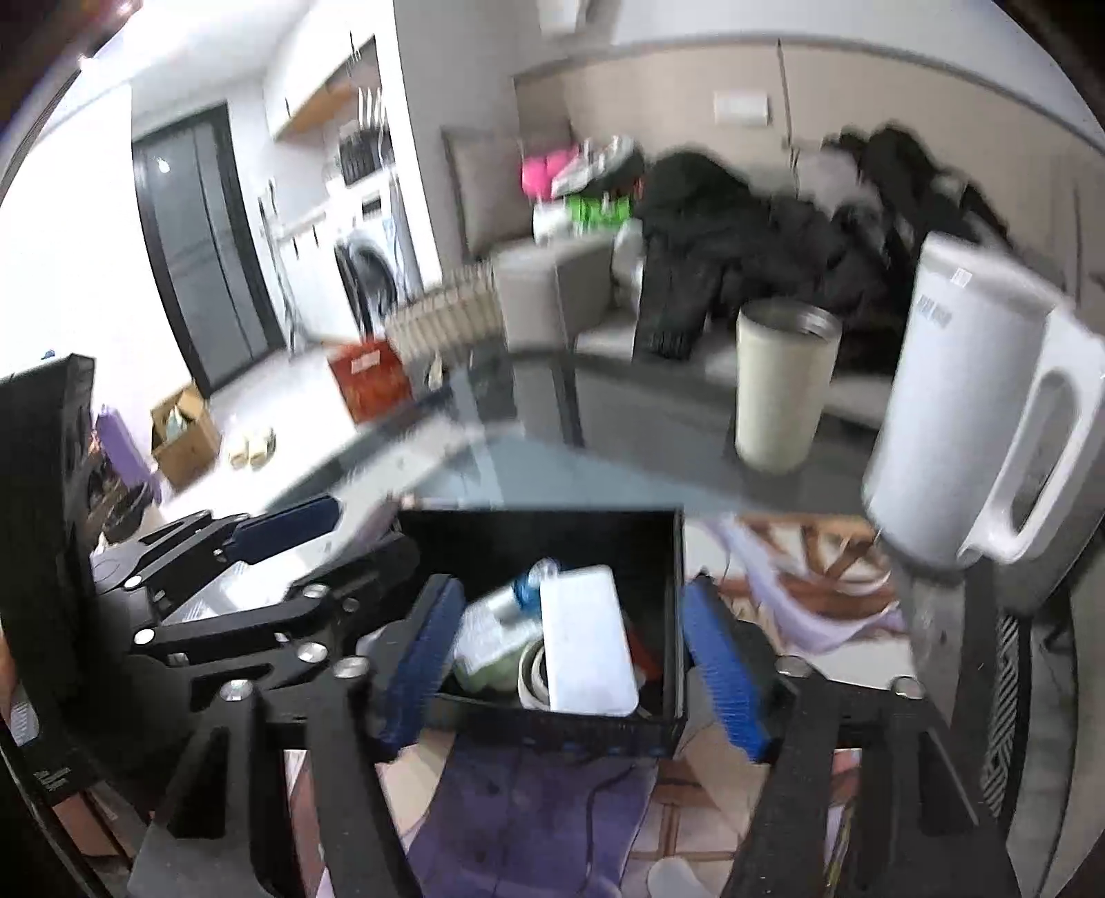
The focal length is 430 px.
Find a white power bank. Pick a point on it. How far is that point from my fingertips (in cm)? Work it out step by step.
Where the fingertips would meet: at (575, 596), depth ≈ 12.9 cm
White power bank: at (588, 665), depth ≈ 18.2 cm
Forward = object depth - fingertip depth = 18.2 - 12.9 = 5.3 cm
Right of the fingertips ≈ 0.7 cm
Down from the fingertips ≈ 4.9 cm
Straight-line distance = √(forward² + right² + down²) = √(5.3² + 0.7² + 4.9²) = 7.3 cm
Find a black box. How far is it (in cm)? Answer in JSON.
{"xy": [485, 550], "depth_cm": 26.1}
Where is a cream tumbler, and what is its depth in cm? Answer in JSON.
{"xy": [788, 341], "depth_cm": 25.5}
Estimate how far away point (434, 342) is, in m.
1.112
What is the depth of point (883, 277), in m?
0.525
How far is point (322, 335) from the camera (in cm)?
235.2
